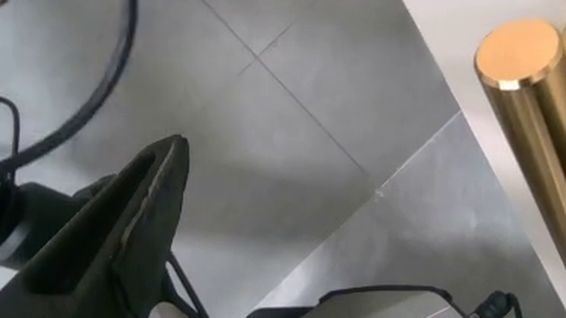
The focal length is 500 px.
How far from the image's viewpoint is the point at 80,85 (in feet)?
2.156

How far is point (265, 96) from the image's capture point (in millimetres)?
721

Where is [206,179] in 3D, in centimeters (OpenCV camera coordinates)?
(-11.5, 3.1, 78.0)

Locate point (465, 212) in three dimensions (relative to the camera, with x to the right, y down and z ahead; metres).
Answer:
(0.314, 0.093, 0.817)

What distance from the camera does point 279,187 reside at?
0.844m

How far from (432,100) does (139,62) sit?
0.479 metres

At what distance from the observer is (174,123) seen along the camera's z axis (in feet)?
2.312

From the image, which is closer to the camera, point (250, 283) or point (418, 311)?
point (418, 311)

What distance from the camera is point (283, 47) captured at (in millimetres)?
681

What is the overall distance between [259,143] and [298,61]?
146mm

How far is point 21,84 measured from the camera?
2.104 ft

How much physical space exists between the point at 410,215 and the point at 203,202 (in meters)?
0.366

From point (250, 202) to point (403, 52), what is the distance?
35.0cm

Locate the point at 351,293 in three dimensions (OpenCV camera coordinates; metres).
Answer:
(0.084, 0.163, 0.593)

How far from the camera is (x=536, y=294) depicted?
2.270 ft

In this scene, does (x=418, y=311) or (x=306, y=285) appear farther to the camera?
(x=306, y=285)

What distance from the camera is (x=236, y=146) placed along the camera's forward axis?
2.495ft

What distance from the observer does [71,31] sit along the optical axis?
614 millimetres

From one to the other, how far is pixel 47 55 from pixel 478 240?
2.210 feet

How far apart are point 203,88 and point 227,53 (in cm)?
5.9

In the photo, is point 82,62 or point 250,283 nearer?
point 82,62
